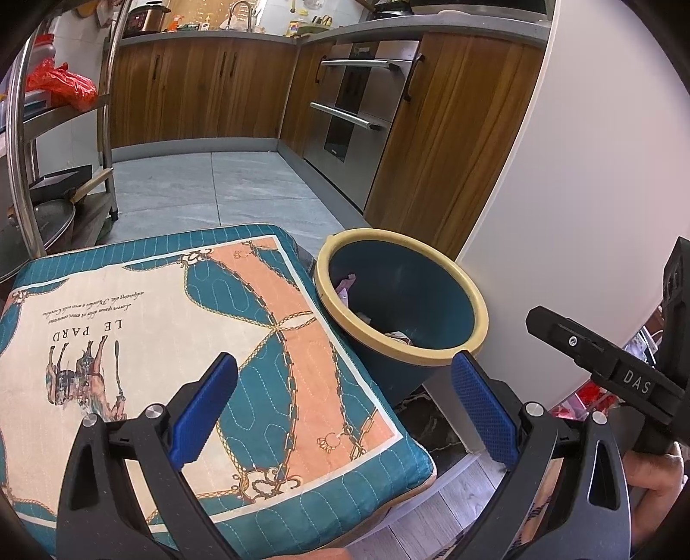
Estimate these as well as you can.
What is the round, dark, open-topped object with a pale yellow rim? It is a trash bin.
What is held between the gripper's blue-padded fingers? Nothing, they are empty
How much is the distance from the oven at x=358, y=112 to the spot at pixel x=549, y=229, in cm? 75.2 cm
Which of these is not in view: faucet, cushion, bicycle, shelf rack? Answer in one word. Bicycle
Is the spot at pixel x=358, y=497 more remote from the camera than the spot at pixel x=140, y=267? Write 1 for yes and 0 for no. 0
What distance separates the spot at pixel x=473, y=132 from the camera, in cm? 44.8 cm
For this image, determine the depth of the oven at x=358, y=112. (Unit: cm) 77.8 cm
